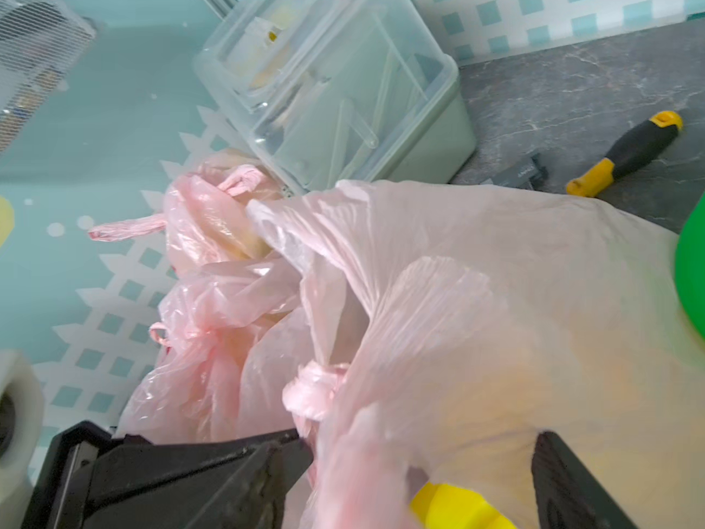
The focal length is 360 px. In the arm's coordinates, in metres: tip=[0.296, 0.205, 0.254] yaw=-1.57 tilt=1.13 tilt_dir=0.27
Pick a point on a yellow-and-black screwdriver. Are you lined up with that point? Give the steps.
Yellow-and-black screwdriver: pixel (638, 146)
Where the gripper would land, going straight down: (572, 510)
Offset right in the image: about 0.127 m
Offset up in the image: about 0.263 m
Image right, in the arm's axes = (cos(yaw), sin(yaw)) = (cos(-1.57), sin(-1.57)) = (0.001, -1.000)
Image up, in the arm's axes = (-sin(yaw), cos(yaw)) = (1.000, 0.001)
Move = offset right * image right + offset up * image up = 0.127 * (0.001, -1.000) + 0.263 * (1.000, 0.001) = (0.263, -0.127) m
New position = tip + move = (0.296, 0.205) + (0.263, -0.127) = (0.559, 0.078) m
Length of the move = sqrt(0.263^2 + (-0.127)^2) = 0.292 m
Lined up (within 0.02 m)? 0.292 >= 0.02, so no
